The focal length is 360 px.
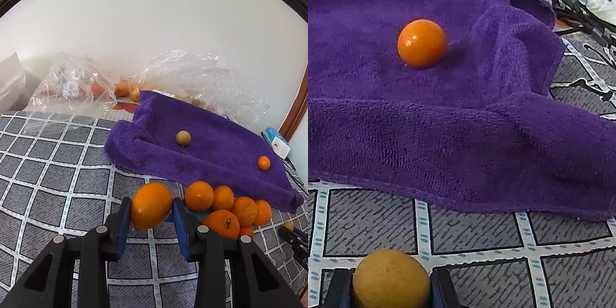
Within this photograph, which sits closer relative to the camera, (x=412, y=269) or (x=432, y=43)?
(x=412, y=269)

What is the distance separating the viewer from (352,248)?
0.424ft

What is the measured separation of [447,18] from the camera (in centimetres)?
27.6

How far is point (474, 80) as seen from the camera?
216 millimetres

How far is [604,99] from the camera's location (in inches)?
8.47

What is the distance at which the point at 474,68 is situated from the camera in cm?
22.8

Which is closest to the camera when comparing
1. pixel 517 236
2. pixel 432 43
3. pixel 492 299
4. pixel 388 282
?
pixel 388 282

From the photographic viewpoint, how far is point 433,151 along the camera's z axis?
139mm

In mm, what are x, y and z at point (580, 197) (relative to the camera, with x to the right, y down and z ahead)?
(52, 18, 146)

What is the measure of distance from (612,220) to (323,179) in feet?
0.44

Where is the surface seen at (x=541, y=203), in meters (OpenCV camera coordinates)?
(0.034, 0.020, 0.148)

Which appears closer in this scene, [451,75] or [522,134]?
[522,134]

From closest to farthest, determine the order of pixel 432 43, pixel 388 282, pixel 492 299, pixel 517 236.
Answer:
1. pixel 388 282
2. pixel 492 299
3. pixel 517 236
4. pixel 432 43

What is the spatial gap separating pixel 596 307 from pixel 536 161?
0.203 feet

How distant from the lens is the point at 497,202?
5.81 inches

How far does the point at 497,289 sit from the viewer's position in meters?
0.12

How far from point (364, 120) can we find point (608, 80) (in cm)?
18.7

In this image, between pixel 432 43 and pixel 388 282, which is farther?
pixel 432 43

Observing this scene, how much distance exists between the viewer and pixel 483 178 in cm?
14.3

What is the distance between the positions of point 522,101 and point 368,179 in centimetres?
7.3

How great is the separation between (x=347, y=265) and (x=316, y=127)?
0.06 m

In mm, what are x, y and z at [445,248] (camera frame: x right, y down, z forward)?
(-6, 37, 134)

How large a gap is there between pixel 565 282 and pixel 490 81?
126mm
